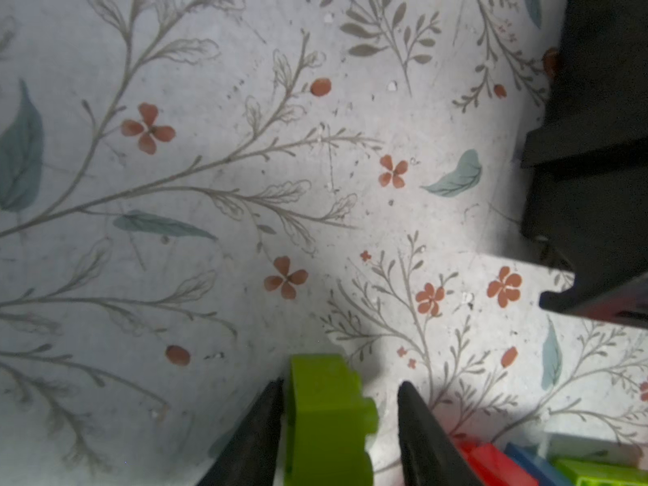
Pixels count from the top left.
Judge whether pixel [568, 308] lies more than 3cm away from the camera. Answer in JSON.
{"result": true}
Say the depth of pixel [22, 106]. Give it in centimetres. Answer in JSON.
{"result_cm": 8.3}
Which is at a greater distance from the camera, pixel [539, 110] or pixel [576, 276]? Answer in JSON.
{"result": "pixel [539, 110]"}
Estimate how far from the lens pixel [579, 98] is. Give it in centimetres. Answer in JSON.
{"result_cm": 9.9}
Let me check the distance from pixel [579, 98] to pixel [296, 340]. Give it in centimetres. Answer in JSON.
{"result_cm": 13.7}
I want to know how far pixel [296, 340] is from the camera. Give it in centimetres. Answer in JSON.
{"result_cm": 10.0}
